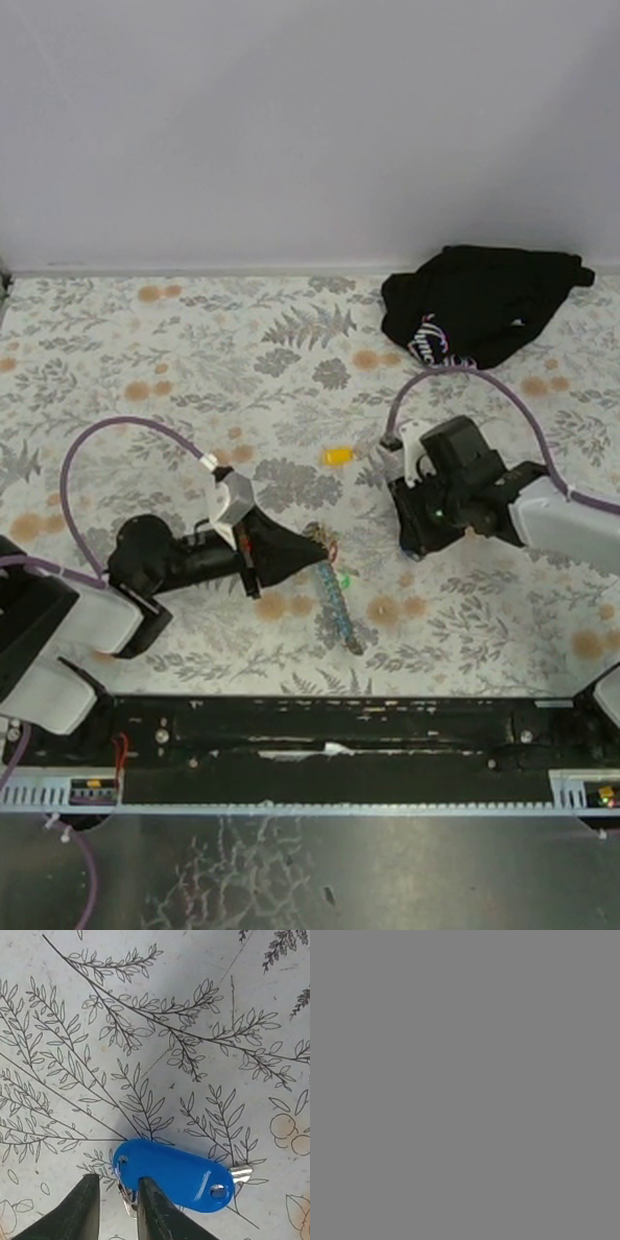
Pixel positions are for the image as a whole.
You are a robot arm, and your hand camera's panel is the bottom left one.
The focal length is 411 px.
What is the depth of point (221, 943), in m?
0.14
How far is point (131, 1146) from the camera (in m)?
0.16
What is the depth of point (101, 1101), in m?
0.16
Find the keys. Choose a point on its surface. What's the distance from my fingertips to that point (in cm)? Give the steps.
Where the fingertips would meet: pixel (117, 1185), depth ≈ 14.9 cm
Keys: pixel (178, 1174), depth ≈ 15.6 cm
Ahead = object depth − fingertip depth = 15.6 − 14.9 = 0.7 cm
Right of the fingertips ≈ 2.3 cm
Down from the fingertips ≈ -0.3 cm
Straight-line distance = √(ahead² + right² + down²) = √(0.7² + 2.3² + (-0.3)²) = 2.4 cm
